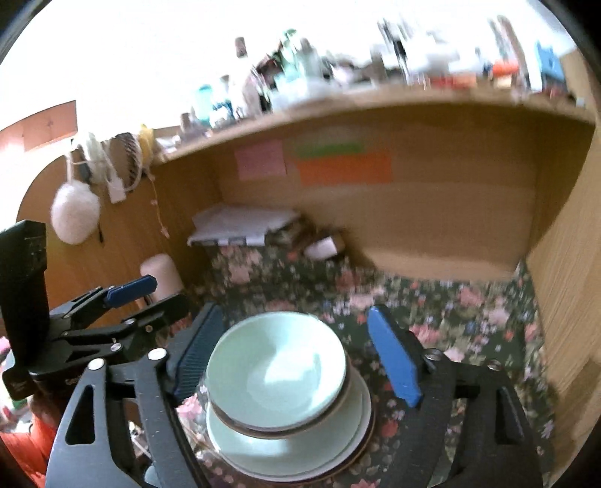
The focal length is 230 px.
Work out how far the pale green ceramic bowl at (275,369) is from the camera's viewpoint.
25.3 centimetres

What's the distance between the pale green ceramic plates at (289,446) and the pale green ceramic bowl at (275,369)?
9.9 centimetres

What's the range from the camera to point (308,444)?
18.1 centimetres

Distance between point (185,231) and point (111,238) please
20.3 centimetres

Does point (185,231) sit beyond the 100 centimetres mark from the camera? Answer yes or no.
No

